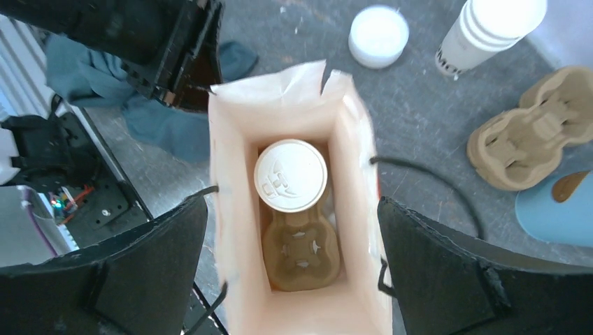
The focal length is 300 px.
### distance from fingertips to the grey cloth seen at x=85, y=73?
Approximately 16.5 inches.

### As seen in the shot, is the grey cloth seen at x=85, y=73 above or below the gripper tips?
In the shot, the grey cloth seen at x=85, y=73 is above the gripper tips.

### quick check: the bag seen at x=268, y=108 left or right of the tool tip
Left, I think.

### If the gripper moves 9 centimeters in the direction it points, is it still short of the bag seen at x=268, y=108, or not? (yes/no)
yes

